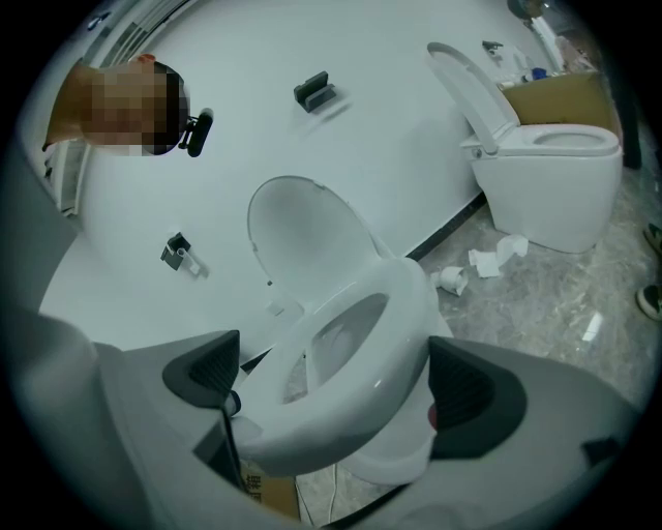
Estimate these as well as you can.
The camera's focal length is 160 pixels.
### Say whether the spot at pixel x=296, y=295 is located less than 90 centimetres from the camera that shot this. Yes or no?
yes

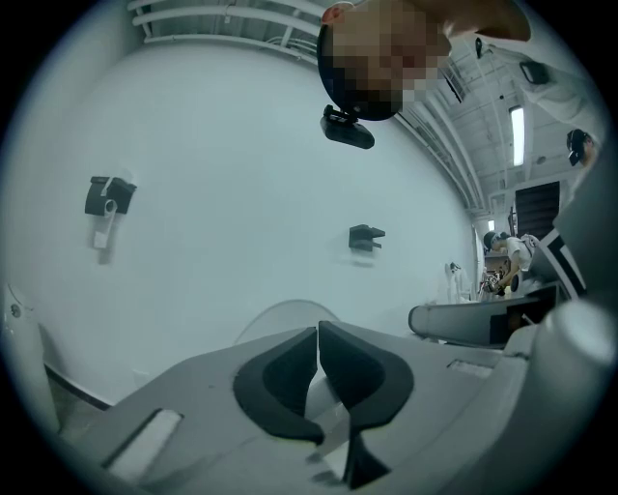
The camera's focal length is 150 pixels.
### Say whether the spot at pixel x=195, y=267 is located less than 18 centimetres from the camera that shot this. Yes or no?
no

